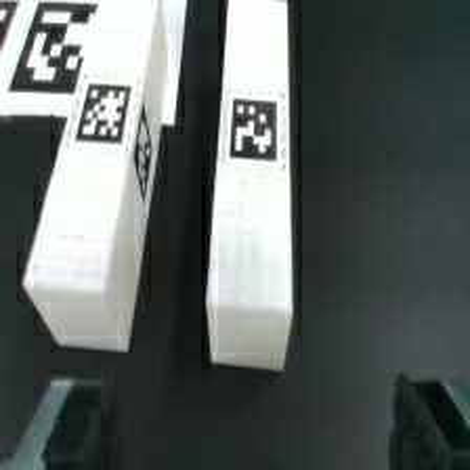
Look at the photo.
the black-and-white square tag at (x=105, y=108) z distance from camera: 0.148 m
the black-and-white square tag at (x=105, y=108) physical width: 0.019 m
